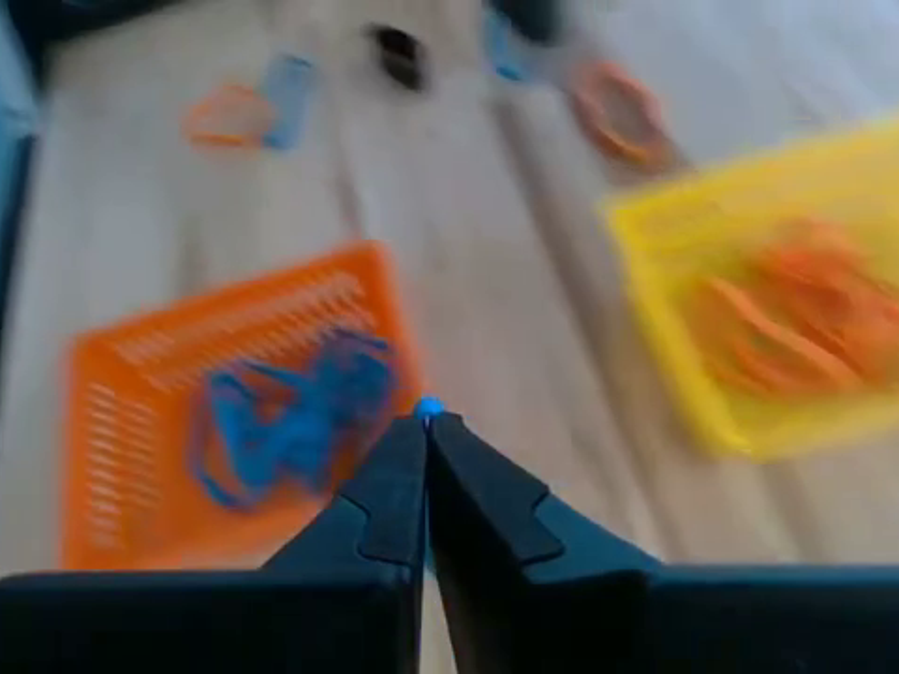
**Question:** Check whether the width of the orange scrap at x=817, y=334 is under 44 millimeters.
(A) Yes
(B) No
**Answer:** (B)

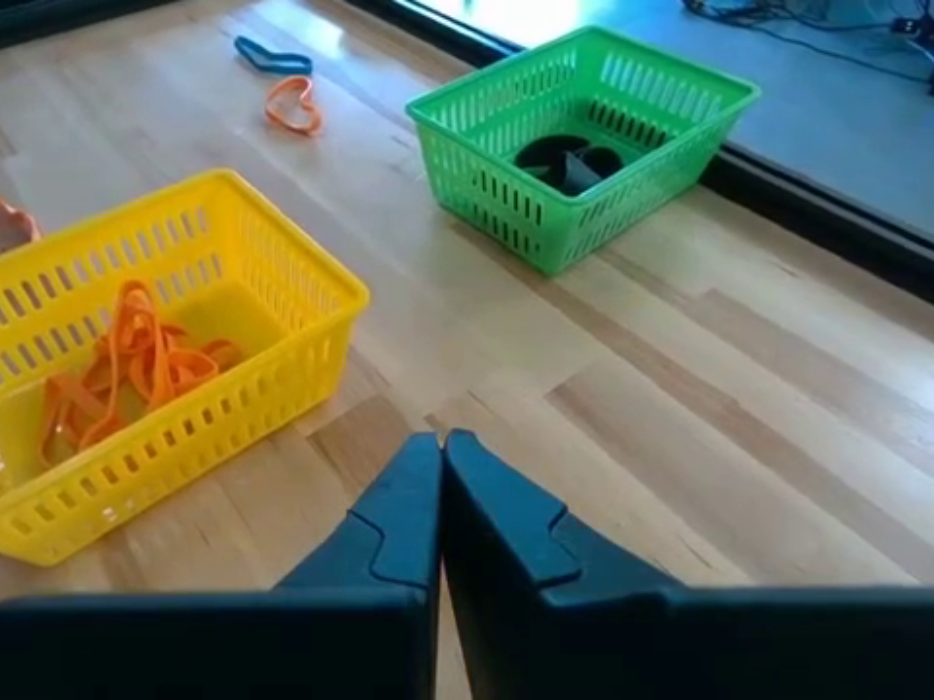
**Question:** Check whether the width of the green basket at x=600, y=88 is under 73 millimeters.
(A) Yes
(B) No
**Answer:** (B)

